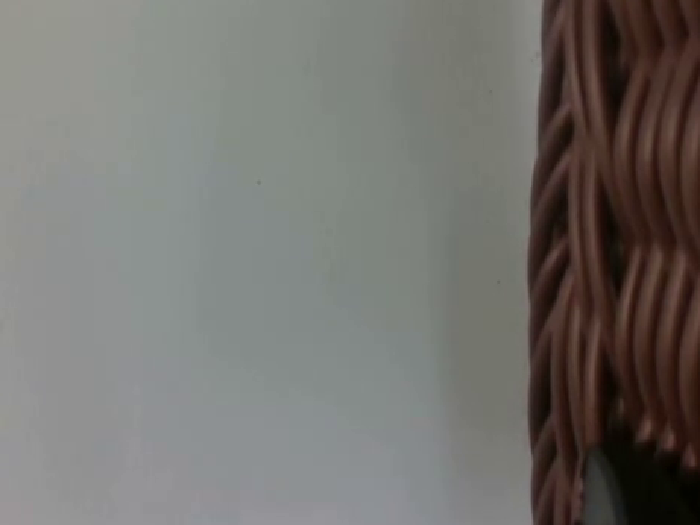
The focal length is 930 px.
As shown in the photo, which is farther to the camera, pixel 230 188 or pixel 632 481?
pixel 230 188

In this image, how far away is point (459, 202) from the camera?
0.332 m

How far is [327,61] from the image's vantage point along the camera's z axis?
308 mm

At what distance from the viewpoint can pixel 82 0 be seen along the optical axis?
271 millimetres

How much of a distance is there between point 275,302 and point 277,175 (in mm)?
41

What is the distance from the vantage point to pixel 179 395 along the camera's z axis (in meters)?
0.285

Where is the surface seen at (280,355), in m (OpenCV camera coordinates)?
(-0.023, 0.030, 0.300)

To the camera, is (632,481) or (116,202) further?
(116,202)

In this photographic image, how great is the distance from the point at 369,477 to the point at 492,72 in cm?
15.0

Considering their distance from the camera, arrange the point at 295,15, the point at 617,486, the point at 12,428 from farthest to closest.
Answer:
1. the point at 295,15
2. the point at 12,428
3. the point at 617,486

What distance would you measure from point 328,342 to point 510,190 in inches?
3.58

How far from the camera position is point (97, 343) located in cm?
27.3

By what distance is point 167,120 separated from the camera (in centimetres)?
28.3

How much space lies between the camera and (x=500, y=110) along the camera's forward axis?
0.339 m

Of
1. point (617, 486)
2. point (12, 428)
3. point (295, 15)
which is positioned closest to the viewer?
point (617, 486)

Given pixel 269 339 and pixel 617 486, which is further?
pixel 269 339

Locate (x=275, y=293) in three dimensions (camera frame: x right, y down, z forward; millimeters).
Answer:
(-24, 10, 299)

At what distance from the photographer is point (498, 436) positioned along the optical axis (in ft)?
1.117

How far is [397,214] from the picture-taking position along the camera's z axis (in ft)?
1.051

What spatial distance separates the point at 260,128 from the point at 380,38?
0.055 meters

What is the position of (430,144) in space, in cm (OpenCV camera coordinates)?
(2.8, -4.1, 32.7)

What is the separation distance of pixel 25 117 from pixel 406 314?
0.140 meters

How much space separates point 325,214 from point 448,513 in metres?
0.115
